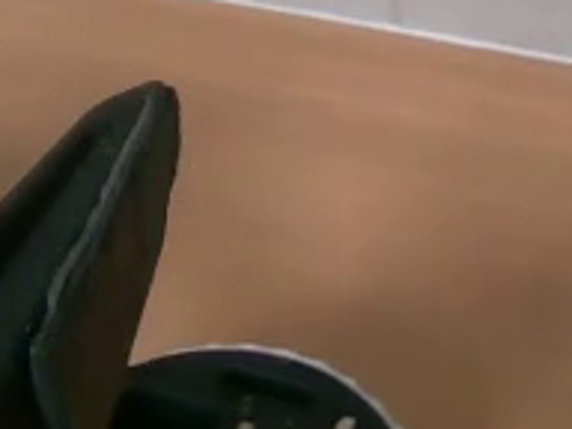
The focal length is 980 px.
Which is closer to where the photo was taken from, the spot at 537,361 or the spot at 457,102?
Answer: The spot at 537,361.
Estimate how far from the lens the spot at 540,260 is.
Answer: 56.0 centimeters.
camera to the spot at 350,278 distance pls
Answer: 58.1 centimeters.
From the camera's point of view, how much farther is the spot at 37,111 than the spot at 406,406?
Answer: 25.2 centimeters.
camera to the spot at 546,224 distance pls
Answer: 58.1 centimeters.
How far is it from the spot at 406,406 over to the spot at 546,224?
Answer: 15.1 centimeters.
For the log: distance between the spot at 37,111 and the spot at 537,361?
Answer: 43.0 centimeters.
